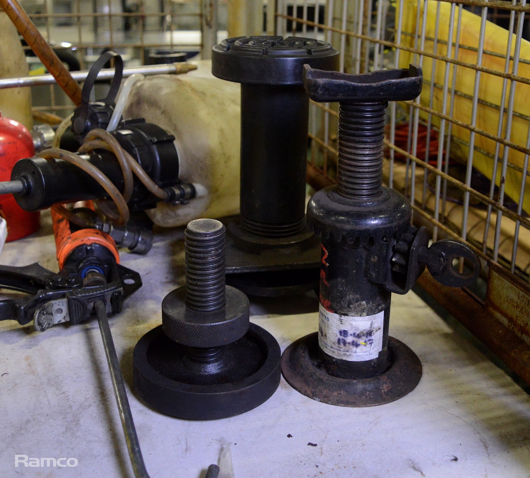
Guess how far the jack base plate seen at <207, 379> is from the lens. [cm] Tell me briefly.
73.8 cm or so.
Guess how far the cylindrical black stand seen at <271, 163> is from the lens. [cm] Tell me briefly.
85.2 cm or so.
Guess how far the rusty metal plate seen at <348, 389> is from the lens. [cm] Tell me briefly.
74.2 cm or so.
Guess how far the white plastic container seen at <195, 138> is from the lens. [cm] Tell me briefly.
93.4 cm or so.
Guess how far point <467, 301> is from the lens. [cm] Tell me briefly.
82.9 cm or so.
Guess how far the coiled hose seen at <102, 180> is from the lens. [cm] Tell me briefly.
83.3 cm or so.
